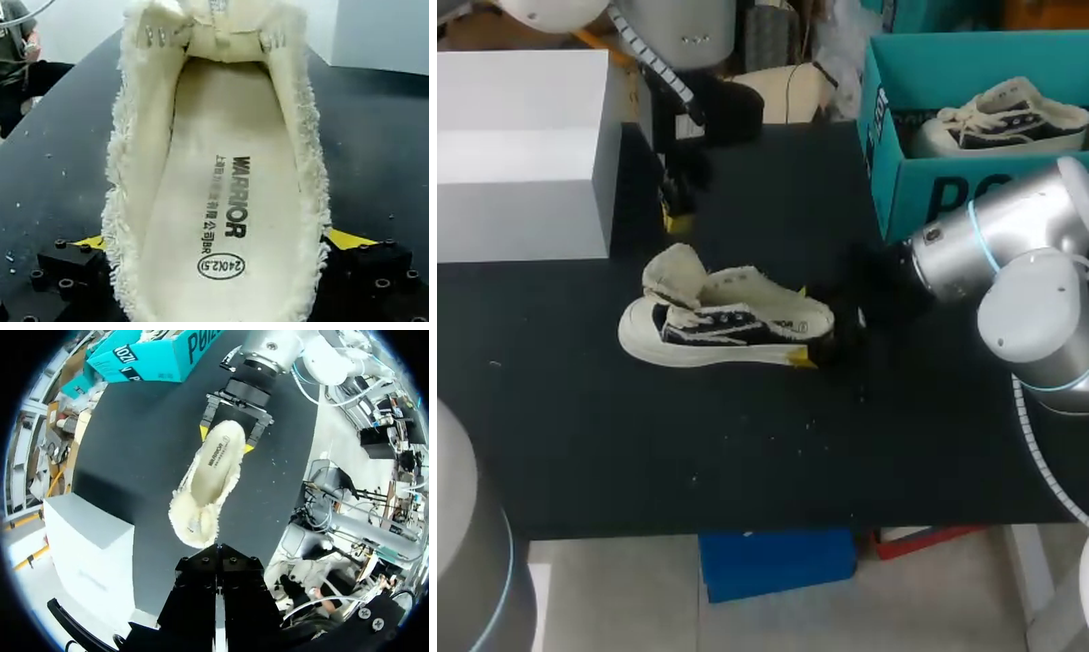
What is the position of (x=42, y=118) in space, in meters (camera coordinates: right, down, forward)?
(-0.189, -0.042, 0.228)

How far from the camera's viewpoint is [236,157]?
0.454 ft

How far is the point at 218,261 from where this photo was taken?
0.304ft

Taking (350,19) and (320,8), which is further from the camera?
(320,8)

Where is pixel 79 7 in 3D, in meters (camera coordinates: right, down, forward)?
(-0.840, -0.908, 1.178)

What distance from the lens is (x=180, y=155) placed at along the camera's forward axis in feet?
0.463

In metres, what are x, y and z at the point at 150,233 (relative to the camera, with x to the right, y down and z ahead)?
(-0.027, 0.031, 0.103)

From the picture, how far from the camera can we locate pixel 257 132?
0.149 meters

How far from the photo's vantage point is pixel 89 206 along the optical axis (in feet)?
0.468

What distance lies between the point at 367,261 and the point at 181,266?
0.066 metres

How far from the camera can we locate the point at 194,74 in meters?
0.182

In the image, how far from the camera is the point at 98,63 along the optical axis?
1.122ft

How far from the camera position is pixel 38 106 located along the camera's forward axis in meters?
0.251

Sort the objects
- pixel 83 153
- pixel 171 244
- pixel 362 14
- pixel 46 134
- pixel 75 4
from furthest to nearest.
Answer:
pixel 75 4
pixel 362 14
pixel 46 134
pixel 83 153
pixel 171 244

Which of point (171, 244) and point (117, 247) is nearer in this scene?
point (117, 247)

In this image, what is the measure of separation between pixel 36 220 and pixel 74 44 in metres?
1.636

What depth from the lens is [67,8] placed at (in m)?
1.170

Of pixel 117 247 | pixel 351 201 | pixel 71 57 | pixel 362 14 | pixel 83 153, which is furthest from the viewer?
pixel 71 57

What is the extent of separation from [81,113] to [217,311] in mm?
226

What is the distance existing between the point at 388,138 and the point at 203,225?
0.571 ft

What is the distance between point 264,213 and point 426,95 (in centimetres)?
30.3

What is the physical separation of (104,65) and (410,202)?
39.4 cm

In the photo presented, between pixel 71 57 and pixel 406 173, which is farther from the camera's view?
pixel 71 57
